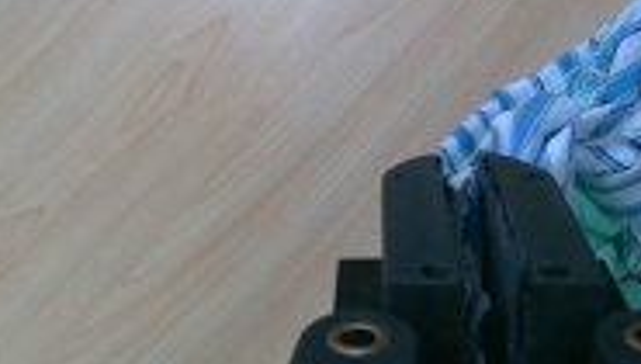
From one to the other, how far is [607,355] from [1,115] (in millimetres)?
284

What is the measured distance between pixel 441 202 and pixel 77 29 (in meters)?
0.259

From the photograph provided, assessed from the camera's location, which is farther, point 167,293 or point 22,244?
point 22,244

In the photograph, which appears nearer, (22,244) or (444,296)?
(444,296)

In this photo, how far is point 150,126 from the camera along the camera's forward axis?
0.280 meters

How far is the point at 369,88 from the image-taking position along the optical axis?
260 mm

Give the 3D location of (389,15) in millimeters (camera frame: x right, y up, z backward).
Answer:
(26, 61, -274)

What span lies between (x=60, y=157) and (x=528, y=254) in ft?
0.780

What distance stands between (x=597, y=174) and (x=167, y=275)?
0.159 metres

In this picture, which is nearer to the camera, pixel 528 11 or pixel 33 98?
pixel 528 11

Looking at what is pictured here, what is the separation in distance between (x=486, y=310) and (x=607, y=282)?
0.063ft

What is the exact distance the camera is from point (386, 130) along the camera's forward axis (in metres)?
0.249

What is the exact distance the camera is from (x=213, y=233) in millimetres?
249

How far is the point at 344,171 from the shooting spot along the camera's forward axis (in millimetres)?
246

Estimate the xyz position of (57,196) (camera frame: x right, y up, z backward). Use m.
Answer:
(-0.093, -0.005, -0.276)

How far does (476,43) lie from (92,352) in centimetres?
16.1

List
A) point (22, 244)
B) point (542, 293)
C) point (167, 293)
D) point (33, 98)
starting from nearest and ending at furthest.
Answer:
point (542, 293) → point (167, 293) → point (22, 244) → point (33, 98)

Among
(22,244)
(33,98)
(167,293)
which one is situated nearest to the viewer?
(167,293)

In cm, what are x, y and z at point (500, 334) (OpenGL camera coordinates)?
(2.0, -1.7, -8.3)

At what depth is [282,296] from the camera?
23.0 cm

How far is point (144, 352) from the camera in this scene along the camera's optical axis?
23.4 centimetres

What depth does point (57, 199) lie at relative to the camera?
274 mm

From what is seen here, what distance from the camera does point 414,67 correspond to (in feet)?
0.851
